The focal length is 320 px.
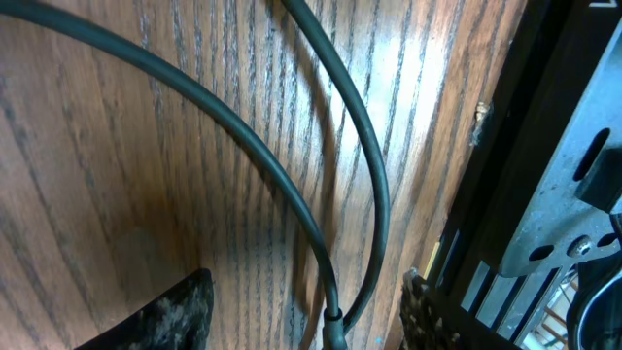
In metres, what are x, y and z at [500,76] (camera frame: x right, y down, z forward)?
(0.059, -0.031, 0.098)

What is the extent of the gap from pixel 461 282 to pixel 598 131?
67 millimetres

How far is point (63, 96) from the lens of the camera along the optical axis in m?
0.064

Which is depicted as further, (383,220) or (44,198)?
(383,220)

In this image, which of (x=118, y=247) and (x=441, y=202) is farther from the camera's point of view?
(x=441, y=202)

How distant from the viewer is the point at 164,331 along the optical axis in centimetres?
6.6

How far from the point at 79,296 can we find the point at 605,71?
0.481 ft

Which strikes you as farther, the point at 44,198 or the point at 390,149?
the point at 390,149

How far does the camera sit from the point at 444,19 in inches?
3.33

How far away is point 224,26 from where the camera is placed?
68 mm

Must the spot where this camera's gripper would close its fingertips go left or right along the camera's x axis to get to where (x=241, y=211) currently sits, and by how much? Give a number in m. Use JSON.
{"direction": "left", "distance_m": 0.019}

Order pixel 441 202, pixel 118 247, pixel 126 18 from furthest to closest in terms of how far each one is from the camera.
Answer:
pixel 441 202, pixel 118 247, pixel 126 18

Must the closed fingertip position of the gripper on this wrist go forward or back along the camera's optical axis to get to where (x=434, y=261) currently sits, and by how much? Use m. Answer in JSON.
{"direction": "forward", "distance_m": 0.036}

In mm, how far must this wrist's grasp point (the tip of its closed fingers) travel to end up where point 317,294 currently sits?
28

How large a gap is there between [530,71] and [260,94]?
7.7 cm

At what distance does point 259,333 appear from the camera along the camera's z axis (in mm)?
120

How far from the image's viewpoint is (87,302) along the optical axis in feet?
0.291

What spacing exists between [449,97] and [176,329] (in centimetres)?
9.8

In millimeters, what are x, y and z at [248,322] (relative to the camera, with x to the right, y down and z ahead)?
(-23, 53, 115)

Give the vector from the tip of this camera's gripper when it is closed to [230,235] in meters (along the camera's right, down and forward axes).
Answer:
(-0.023, -0.016, -0.001)

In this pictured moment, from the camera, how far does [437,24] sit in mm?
85

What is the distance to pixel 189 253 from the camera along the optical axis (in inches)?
3.64

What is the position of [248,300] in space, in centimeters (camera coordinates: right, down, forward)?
(-2.2, 4.4, 11.0)

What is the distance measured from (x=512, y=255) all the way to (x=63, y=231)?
12.8cm

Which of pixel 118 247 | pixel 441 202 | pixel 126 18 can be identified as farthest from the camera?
pixel 441 202

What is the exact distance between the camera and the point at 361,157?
97mm

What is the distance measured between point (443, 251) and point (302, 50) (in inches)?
3.80
